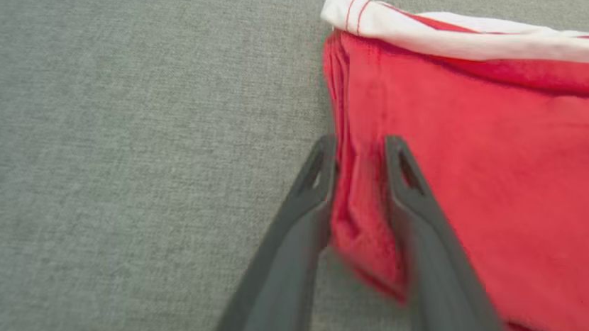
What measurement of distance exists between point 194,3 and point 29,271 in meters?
0.134

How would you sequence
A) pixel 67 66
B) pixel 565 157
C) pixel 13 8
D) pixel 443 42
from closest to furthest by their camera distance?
pixel 565 157 → pixel 443 42 → pixel 67 66 → pixel 13 8

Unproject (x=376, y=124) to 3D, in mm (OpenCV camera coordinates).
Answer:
(30, -15, 125)

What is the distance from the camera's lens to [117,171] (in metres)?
0.135

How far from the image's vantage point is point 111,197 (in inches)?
5.13

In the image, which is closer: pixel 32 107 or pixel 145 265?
pixel 145 265

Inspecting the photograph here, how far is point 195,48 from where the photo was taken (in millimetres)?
164

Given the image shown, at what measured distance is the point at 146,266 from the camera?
0.393 ft

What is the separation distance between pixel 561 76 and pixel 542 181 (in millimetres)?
56

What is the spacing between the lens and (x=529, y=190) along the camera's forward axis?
0.365 feet

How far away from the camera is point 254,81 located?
0.153m

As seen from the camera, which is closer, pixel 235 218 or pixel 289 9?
pixel 235 218

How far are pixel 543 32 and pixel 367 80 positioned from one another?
87 mm

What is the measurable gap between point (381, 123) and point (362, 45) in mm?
42

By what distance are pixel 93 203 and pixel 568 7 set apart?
0.886 ft

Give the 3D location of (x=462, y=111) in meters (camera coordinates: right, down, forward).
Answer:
(0.068, -0.022, 0.132)

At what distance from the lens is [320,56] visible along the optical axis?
160 millimetres

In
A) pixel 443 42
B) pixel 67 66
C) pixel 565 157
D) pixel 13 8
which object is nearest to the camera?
pixel 565 157

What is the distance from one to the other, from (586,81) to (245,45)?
15.6cm

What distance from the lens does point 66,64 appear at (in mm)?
160

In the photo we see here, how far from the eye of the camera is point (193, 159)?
13.6cm

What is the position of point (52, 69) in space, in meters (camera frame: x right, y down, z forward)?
(-0.103, -0.041, 0.159)
